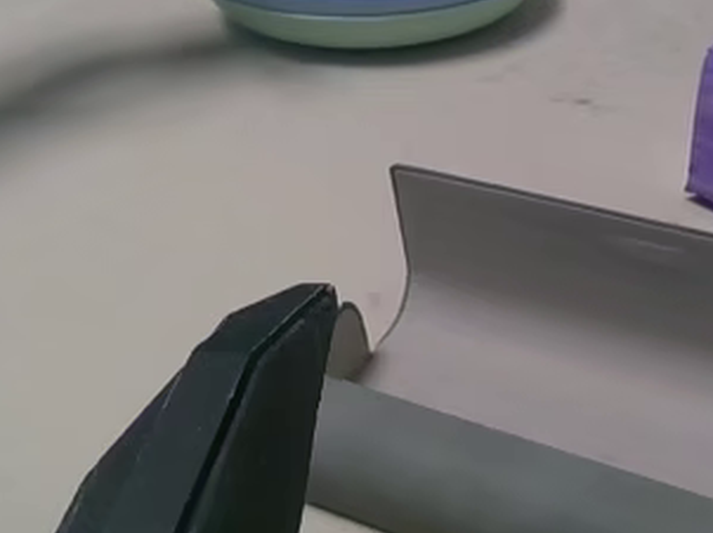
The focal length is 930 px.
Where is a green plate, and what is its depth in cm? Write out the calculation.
Position in the image: (364, 27)
Opposite edges: (238, 23), (512, 9)
Apparent span = √((512 - 238)² + (23 - 9)²) = 274 px
Physical span ≈ 14.2 cm
Depth = focal length · physical span / apparent span = 930 · 14.2 / 274 = 48.2 cm
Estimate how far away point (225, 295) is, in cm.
30.8
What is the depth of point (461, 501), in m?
0.21
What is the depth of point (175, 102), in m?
0.43
